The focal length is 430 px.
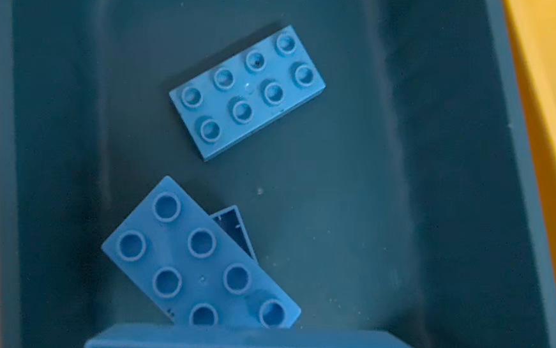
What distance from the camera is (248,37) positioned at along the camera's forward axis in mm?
202

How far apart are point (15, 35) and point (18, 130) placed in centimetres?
2.8

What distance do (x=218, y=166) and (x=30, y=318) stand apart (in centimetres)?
9.4

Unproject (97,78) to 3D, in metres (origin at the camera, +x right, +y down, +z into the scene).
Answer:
(-0.079, -0.039, 0.184)

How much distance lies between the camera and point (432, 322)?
19.0 cm

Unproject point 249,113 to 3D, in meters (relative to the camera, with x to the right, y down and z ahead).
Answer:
(-0.013, -0.024, 0.185)

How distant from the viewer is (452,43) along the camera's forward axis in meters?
0.169

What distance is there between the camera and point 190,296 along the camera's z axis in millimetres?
140

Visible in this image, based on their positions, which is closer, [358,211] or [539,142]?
[539,142]

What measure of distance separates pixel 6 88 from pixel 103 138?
6.2 cm

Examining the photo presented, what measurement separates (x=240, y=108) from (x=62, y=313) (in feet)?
0.332

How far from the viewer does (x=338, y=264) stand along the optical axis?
19.3 centimetres

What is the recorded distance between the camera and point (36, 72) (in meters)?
0.136

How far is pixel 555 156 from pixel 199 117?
131mm

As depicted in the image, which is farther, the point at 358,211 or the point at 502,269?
the point at 358,211

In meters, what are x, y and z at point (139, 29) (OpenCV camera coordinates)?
(-0.064, -0.062, 0.192)

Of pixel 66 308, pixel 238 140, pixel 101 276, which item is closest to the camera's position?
pixel 66 308

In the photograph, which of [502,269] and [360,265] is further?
[360,265]

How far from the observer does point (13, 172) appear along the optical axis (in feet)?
0.385

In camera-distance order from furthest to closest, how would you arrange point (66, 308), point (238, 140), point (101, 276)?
point (238, 140) > point (101, 276) > point (66, 308)

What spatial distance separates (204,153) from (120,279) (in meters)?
0.060

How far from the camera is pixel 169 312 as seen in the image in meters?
0.138

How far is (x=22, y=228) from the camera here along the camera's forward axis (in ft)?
0.387
